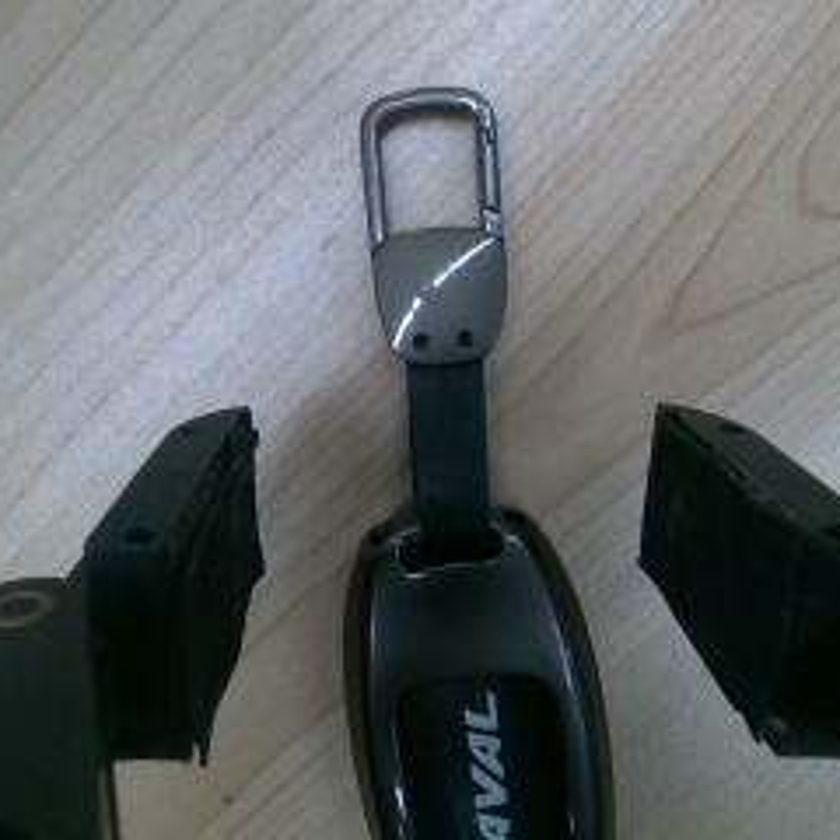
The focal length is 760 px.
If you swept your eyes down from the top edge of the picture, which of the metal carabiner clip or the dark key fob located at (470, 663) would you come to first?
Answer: the metal carabiner clip
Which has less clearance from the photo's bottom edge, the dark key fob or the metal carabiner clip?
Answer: the dark key fob
